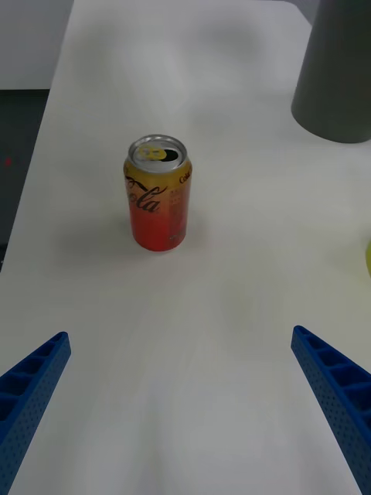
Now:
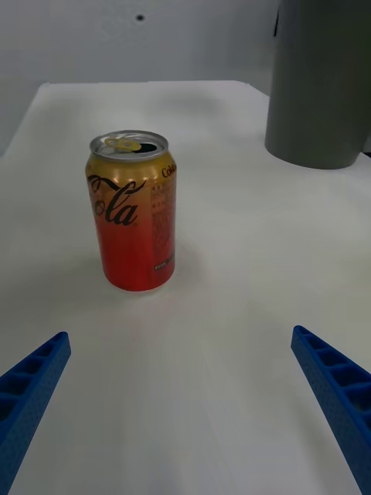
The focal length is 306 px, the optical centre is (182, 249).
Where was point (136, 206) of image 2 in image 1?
[158, 202]
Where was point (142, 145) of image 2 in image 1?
[167, 152]
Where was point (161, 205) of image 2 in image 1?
[177, 200]
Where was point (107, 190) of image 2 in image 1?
[139, 189]
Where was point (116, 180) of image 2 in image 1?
[145, 185]
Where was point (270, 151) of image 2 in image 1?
[295, 118]
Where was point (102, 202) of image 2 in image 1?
[134, 195]
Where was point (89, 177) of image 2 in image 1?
[126, 176]
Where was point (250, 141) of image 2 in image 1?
[280, 100]
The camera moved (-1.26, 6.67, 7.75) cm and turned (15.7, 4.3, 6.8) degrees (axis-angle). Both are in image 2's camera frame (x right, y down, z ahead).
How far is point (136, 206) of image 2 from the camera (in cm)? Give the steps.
Match in image 1: (158, 202)
Lens distortion: small
Corrected for the turn = (158, 202) rotated by (-15.7, -4.3, -6.8) degrees = (134, 291)
Shift in y = 291 − 206 = 85 px
Pixels from centre = 291 − 249 = 42 px
Depth = (focal length × move down − pixels from centre × move ahead) / shift = (306 × 6.67 − 42 × 7.75) / 85 = (2041.02 − 325.5) / 85 = 1715.52 / 85 = 20.2 cm
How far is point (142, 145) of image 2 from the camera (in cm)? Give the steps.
Match in image 1: (167, 152)
Lens distortion: small
Corrected for the turn = (167, 152) rotated by (-15.7, -4.3, -6.8) degrees = (139, 242)
Shift in y = 242 − 145 = 97 px
Pixels from centre = 242 − 249 = -7 px
Depth = (focal length × move down − pixels from centre × move ahead) / shift = (306 × 6.67 − (-7) × 7.75) / 97 = (2041.02 − (-54.25)) / 97 = 2095.27 / 97 = 21.6 cm
